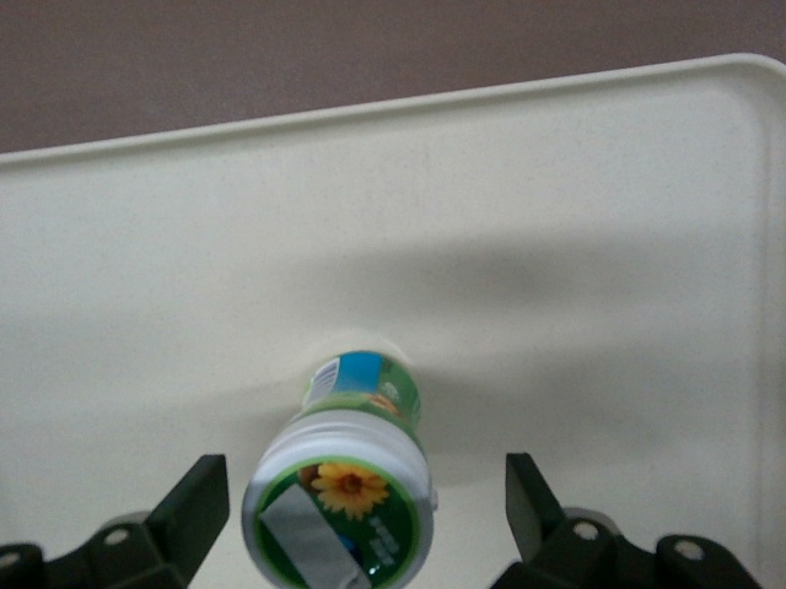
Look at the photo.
1. How much does the wrist need to advance for the fingertips to be even with the cream tray at (553, 185) (centimetres)?
5.3 centimeters
2. Give the two-axis move, ignoring depth, that centers the gripper on the cream tray at (553, 185). Report lengths in centimetres.
Right by 7.3 centimeters, up by 9.3 centimeters
3. What left-right shift would put the TCP in line with the green gum at (349, 491) (centimetres)?
Left by 0.3 centimeters
